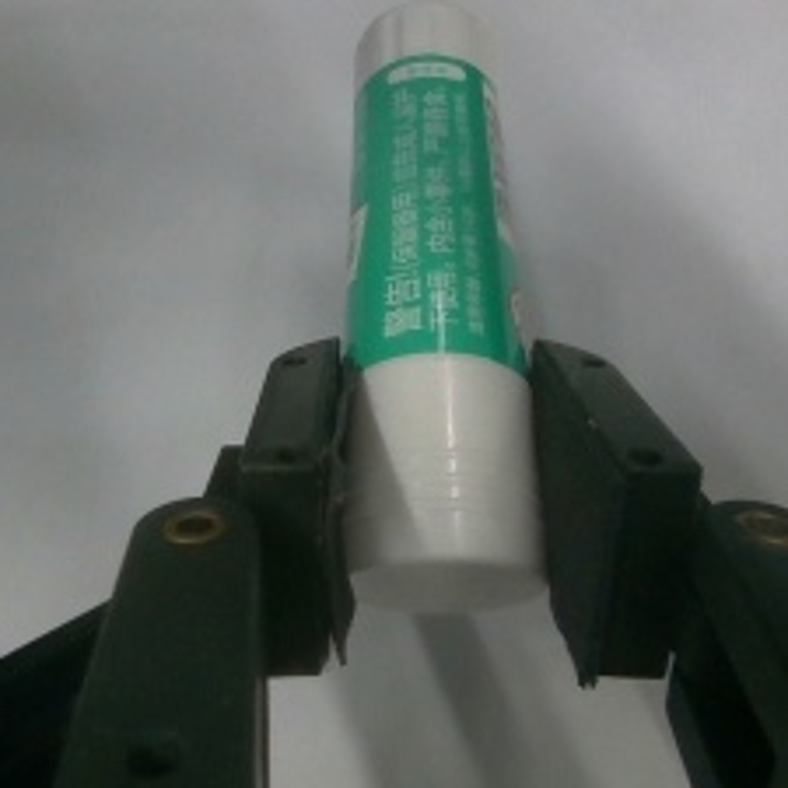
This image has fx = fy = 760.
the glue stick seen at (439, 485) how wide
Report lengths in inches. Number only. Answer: 0.8
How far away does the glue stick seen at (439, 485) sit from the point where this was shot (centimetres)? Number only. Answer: 7.4
